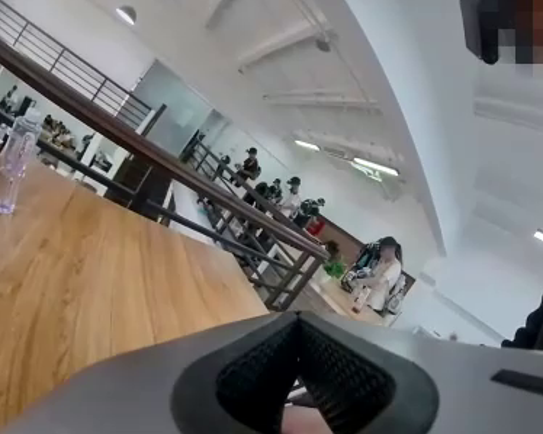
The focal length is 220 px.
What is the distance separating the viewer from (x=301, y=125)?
588.1 centimetres

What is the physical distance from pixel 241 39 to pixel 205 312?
555.9 centimetres

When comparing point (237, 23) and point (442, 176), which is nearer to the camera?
point (442, 176)

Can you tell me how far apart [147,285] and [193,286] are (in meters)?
0.156

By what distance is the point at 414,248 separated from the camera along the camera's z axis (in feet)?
12.511

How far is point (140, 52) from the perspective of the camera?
418.7 cm

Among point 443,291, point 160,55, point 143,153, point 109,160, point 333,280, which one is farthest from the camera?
point 109,160

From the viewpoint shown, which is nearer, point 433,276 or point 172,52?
point 433,276

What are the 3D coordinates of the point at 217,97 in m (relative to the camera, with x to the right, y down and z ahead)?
(-1.525, -3.177, 5.404)

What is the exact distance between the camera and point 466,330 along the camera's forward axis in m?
2.675

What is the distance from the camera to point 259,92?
18.663 ft

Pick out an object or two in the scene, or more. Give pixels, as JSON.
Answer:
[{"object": "clear glass", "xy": [13, 172]}, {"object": "railing", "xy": [135, 134]}]

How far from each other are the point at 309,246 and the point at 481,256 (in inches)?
149.56

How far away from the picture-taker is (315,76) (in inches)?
145.71

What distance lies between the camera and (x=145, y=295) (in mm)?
477

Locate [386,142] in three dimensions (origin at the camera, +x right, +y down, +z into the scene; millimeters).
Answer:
(2310, -1498, 3886)

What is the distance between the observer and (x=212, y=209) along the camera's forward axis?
365.3 centimetres

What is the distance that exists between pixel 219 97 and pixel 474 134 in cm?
569.6
